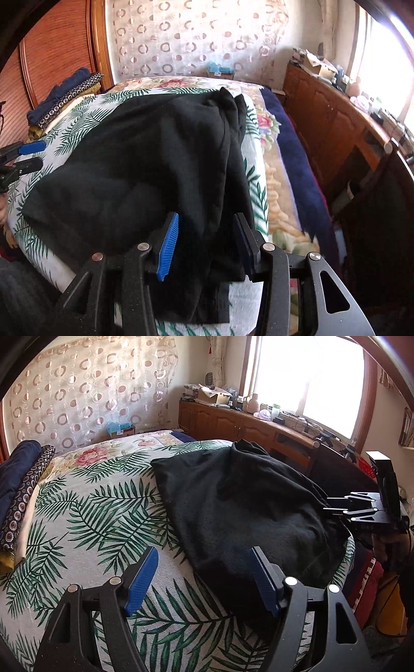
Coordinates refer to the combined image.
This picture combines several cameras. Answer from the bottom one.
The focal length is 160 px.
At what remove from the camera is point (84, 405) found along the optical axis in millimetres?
1105

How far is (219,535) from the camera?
0.601ft

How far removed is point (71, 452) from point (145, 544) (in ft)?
4.46

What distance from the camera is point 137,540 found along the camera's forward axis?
17.9 centimetres

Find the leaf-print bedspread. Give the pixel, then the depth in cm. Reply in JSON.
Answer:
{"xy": [104, 517], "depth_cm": 19.7}

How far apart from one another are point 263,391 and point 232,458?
1.72 metres

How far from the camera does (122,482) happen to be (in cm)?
25.8

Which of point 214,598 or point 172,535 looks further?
point 172,535

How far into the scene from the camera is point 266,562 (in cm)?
9.0

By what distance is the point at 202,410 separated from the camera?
5.180 ft

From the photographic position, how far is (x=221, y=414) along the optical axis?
138.9 cm

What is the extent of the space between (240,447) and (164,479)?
0.671 feet

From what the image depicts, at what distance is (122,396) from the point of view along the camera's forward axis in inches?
52.22

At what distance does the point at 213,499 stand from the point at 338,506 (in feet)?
0.79

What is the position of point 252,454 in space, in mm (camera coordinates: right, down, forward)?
(90, -101, 272)

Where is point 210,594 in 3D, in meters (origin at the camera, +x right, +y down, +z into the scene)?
(0.007, 0.085, 0.144)

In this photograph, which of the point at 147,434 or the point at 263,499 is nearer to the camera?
the point at 263,499

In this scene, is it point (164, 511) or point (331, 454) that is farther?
point (331, 454)
